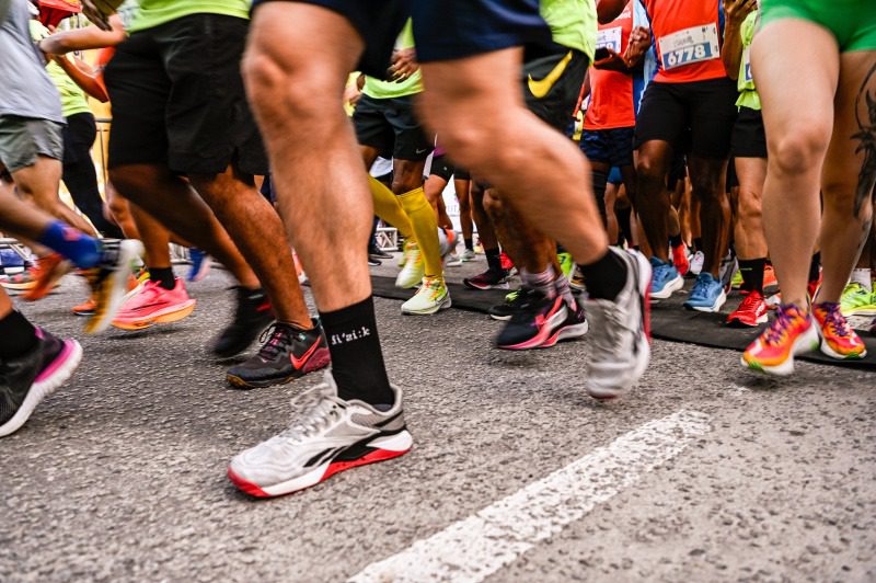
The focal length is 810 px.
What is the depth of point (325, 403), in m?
1.42
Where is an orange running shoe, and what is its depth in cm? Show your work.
Pixel: (154, 307)
Endpoints: (113, 319), (189, 297)
Span in pixels = √((189 − 113)² + (319 − 297)²) = 79 px
Physical span ≈ 25.4 cm
Depth = focal length × physical span ÷ span in pixels = 810 × 25.4 ÷ 79 = 260.4 cm
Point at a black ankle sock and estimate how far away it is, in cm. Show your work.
Pixel: (357, 354)
Endpoints: (344, 308), (372, 404)
Span in pixels = √((372 − 344)² + (404 − 308)²) = 100 px
Physical span ≈ 17.8 cm
Depth = focal length × physical span ÷ span in pixels = 810 × 17.8 ÷ 100 = 144.2 cm
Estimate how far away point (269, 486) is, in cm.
132.2
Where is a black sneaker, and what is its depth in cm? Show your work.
Pixel: (283, 357)
Endpoints: (229, 381), (324, 338)
Span in pixels = √((324 − 229)² + (381 − 338)²) = 104 px
Physical span ≈ 24.2 cm
Depth = focal length × physical span ÷ span in pixels = 810 × 24.2 ÷ 104 = 188.5 cm
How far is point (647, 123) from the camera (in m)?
2.84
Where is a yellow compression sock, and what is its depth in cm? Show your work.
Pixel: (424, 229)
Endpoints: (413, 190), (438, 276)
Span in pixels = √((438 − 413)² + (276 − 190)²) = 90 px
Physical span ≈ 31.9 cm
Depth = focal length × physical span ÷ span in pixels = 810 × 31.9 ÷ 90 = 287.1 cm
